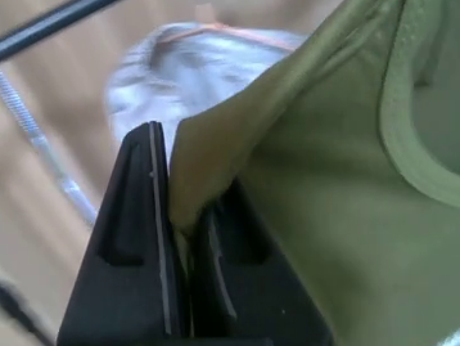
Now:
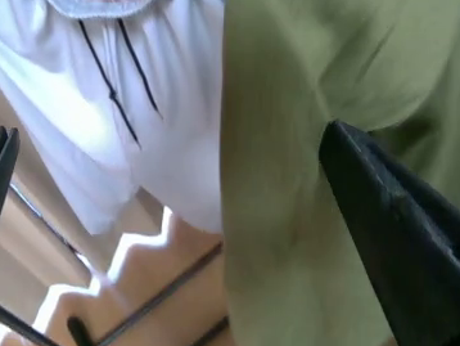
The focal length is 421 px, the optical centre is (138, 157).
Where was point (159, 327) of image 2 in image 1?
out of view
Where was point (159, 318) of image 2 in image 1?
out of view
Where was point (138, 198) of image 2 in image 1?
hidden
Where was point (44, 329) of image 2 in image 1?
out of view
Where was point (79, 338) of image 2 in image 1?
out of view
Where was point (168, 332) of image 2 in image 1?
out of view
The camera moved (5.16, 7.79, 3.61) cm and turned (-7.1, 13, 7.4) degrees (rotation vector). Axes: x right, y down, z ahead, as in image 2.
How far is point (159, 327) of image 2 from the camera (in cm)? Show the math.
Same point in image 1: out of view, so can't triangulate
Depth by eye: about 113.3 cm
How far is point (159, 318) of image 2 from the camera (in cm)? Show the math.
Same point in image 1: out of view, so can't triangulate
Depth by eye: about 114.7 cm
